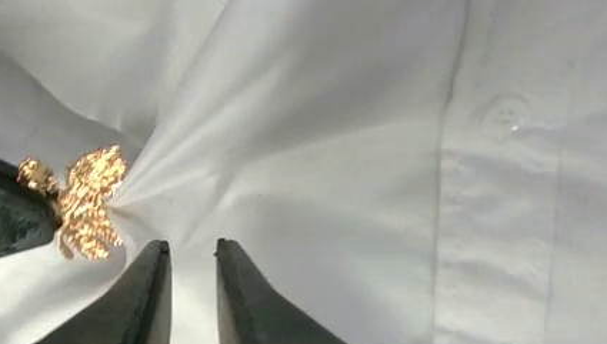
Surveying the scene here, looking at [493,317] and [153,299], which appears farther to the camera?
[493,317]

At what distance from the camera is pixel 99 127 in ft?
0.69

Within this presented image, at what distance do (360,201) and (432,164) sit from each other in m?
0.02

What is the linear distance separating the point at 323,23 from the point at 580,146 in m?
0.07

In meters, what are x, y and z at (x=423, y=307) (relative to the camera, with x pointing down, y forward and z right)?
(0.038, 0.182, 0.033)

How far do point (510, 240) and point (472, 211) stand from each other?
1.2cm

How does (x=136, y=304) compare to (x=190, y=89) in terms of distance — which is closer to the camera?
(x=136, y=304)

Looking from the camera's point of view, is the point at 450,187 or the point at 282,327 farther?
the point at 450,187

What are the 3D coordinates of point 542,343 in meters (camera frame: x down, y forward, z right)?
(0.045, 0.173, 0.061)

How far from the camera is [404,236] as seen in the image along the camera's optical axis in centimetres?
18.2

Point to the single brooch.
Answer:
(86, 200)

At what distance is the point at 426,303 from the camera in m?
0.18

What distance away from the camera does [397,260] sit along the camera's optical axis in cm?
18.4

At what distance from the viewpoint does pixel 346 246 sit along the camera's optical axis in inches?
7.39

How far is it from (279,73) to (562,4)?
7.2 cm

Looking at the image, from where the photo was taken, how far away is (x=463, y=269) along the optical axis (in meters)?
0.18

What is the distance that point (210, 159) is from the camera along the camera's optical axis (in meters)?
0.19

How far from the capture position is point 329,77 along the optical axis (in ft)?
0.59
